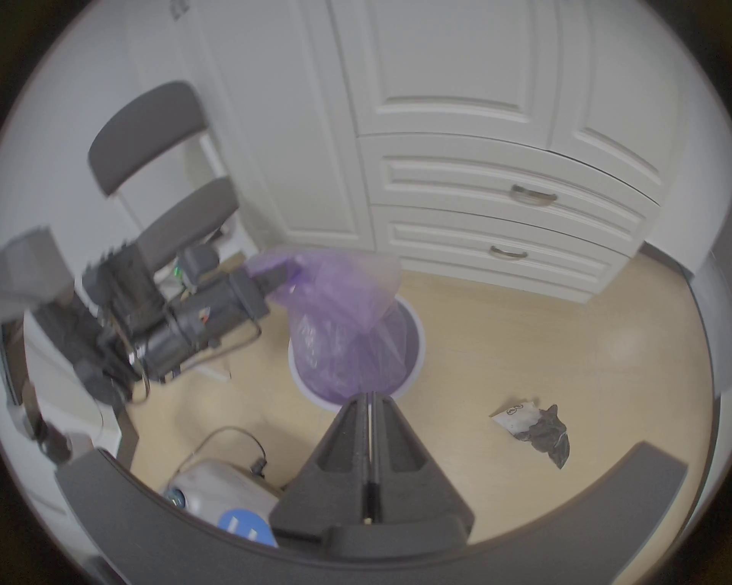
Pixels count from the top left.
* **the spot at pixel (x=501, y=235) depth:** 17.5 inches
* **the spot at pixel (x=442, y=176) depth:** 15.1 inches
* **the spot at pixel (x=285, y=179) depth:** 20.2 inches
